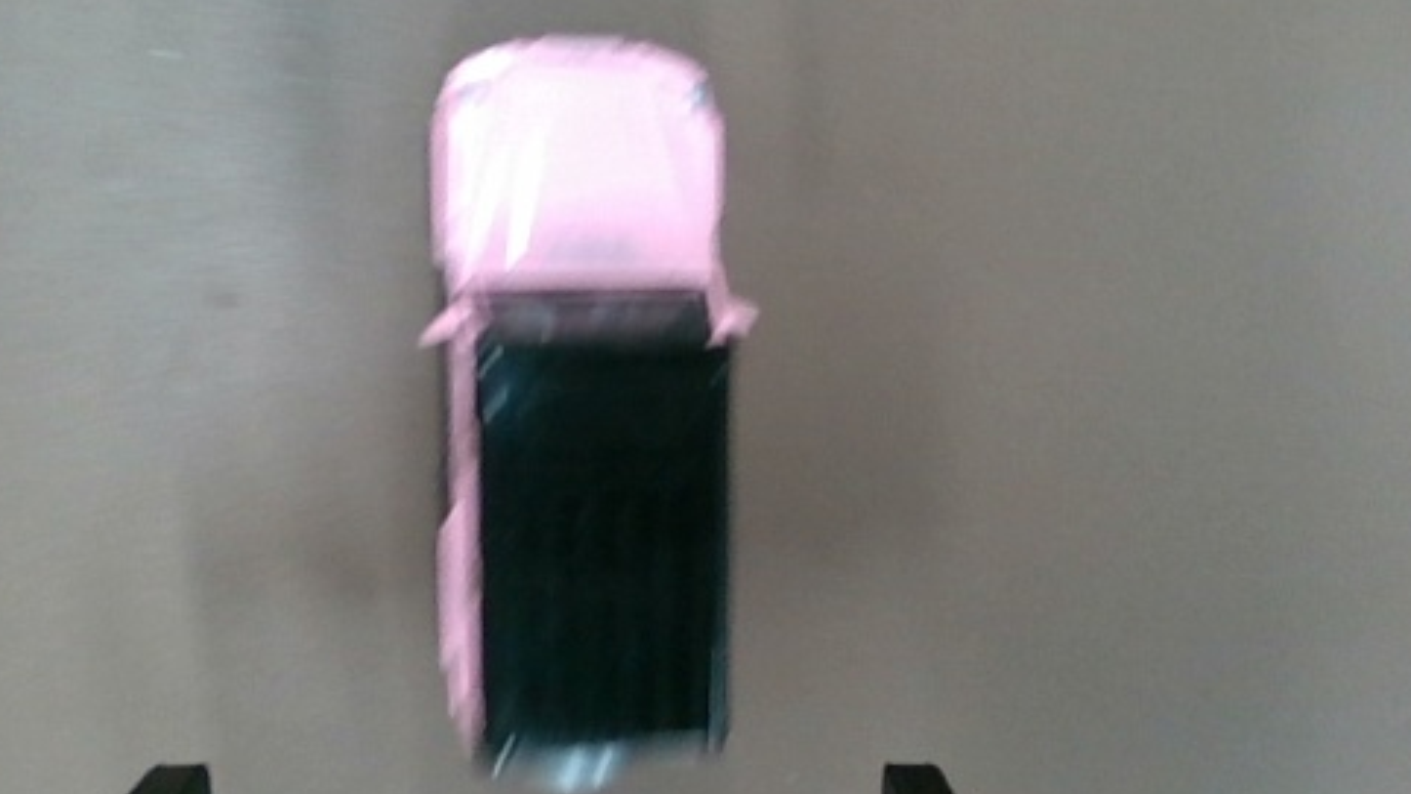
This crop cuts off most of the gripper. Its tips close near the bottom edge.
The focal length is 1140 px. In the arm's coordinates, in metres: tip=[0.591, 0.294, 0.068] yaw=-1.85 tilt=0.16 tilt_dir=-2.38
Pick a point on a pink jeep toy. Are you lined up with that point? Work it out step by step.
Pink jeep toy: pixel (581, 417)
Spot straight below the gripper: (545, 758)
Error right in the image ~ 0.007 m
Error up in the image ~ 0.052 m
Image right, in the arm's axes = (cos(yaw), sin(yaw)) = (cos(-1.85), sin(-1.85)) = (-0.276, -0.961)
Image up, in the arm's axes = (-sin(yaw), cos(yaw)) = (0.961, -0.276)
Move = error right * image right + error up * image up = 0.007 * (-0.276, -0.961) + 0.052 * (0.961, -0.276) = (0.048, -0.021) m
New position = tip + move = (0.591, 0.294) + (0.048, -0.021) = (0.639, 0.273) m
Distance to move = sqrt(0.048**2 + (-0.021)**2) = 0.052 m
Lined up (within 0.02 m)? 0.052 >= 0.02, so no
